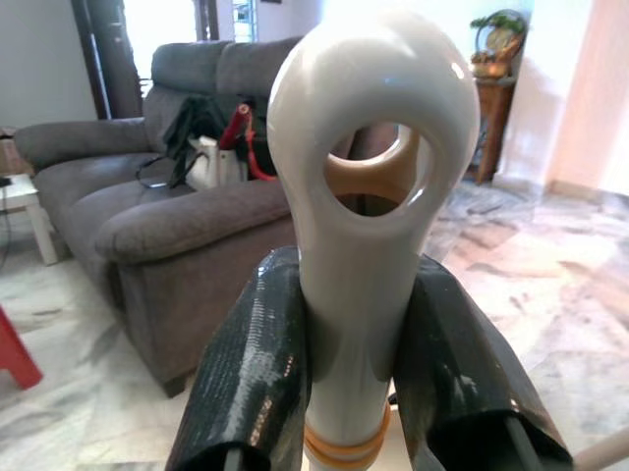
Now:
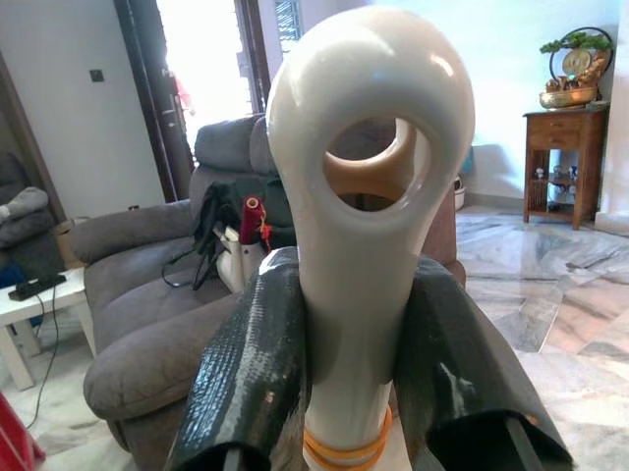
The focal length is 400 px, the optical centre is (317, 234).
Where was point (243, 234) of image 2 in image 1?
[223, 139]
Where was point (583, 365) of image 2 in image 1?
[469, 276]
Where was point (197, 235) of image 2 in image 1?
[170, 143]
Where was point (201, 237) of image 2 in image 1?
[176, 144]
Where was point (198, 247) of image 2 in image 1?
[171, 154]
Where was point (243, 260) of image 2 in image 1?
[219, 163]
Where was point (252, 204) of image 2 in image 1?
[243, 110]
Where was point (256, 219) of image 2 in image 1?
[243, 124]
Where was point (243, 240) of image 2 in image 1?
[222, 146]
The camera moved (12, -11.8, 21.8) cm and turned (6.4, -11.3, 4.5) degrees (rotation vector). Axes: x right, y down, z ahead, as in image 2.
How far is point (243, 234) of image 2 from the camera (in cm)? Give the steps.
In image 1: (223, 139)
Lens distortion: small
Corrected for the turn = (223, 139) rotated by (-6.4, 11.3, -4.5) degrees = (299, 191)
Shift in x = 299 - 243 = 56 px
Pixels from centre = 299 - 317 = -18 px
Depth = (focal length * move right - pixels from centre * move ahead) / shift = (400 * 12 - (-18) * 21.8) / 56 = (4800 - (-392.4)) / 56 = 5192.4 / 56 = 92.7 cm
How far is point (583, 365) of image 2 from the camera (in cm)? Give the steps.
In image 1: (469, 276)
Lens distortion: small
Corrected for the turn = (469, 276) rotated by (-6.4, 11.3, -4.5) degrees = (577, 312)
Shift in y = 312 - 365 = -53 px
Pixels from centre = 312 - 234 = 78 px
Depth = (focal length * move down - pixels from centre * move ahead) / shift = (400 * (-11.8) - 78 * 21.8) / (-53) = (-4720 - 1700.4) / (-53) = -6420.4 / (-53) = 121.1 cm
